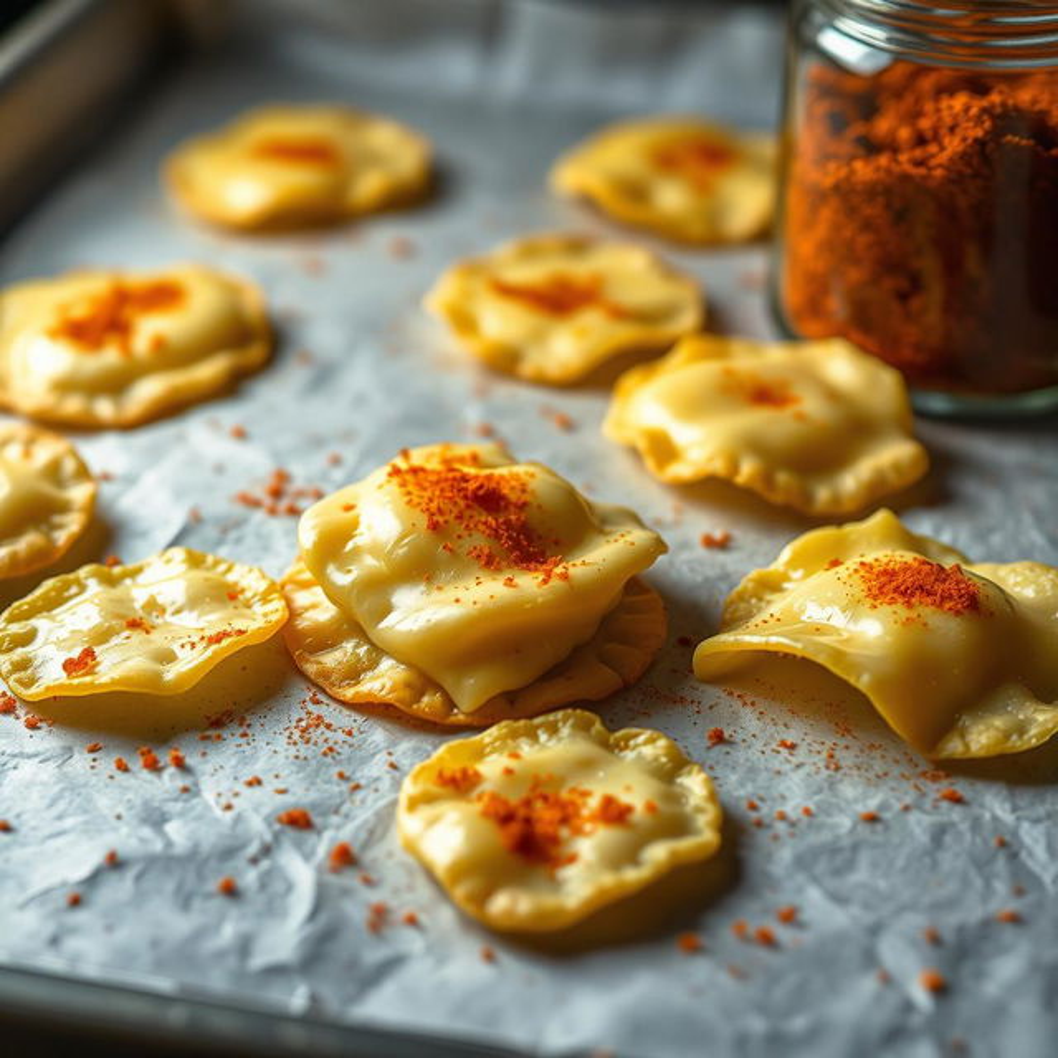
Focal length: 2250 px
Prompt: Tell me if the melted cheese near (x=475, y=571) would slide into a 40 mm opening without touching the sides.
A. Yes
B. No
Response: B. No

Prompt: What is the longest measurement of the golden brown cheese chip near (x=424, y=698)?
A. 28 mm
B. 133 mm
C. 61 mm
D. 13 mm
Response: C. 61 mm

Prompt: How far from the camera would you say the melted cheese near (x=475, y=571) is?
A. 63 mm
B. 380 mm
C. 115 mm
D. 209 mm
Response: B. 380 mm

